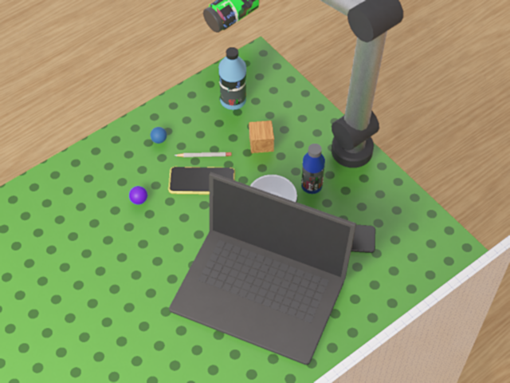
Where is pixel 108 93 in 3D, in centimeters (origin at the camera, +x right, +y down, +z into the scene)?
(-54.6, -36.4, 360.9)

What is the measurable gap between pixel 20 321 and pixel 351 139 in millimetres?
832

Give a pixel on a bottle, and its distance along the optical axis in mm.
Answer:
(233,80), 2301 mm

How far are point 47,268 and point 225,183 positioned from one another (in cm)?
45.3

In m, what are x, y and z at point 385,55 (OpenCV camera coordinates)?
(0.501, -0.523, 3.719)

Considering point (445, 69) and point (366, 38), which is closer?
point (366, 38)

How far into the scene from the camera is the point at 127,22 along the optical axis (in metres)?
3.813

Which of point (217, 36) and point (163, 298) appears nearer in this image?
point (163, 298)

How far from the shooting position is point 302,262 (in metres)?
2.120

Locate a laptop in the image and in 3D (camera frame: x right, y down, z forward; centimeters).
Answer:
(266, 270), at (2.5, 17.2, 212.2)

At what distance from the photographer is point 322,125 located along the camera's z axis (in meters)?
2.364

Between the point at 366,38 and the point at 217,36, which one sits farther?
the point at 217,36

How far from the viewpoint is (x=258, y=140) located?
2275 mm

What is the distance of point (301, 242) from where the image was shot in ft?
6.792

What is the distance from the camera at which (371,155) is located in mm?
2296

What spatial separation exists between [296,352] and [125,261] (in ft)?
1.430

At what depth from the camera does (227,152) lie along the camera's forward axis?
2.306 meters

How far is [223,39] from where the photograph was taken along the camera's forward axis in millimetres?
3764

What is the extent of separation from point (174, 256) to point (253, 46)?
25.71 inches
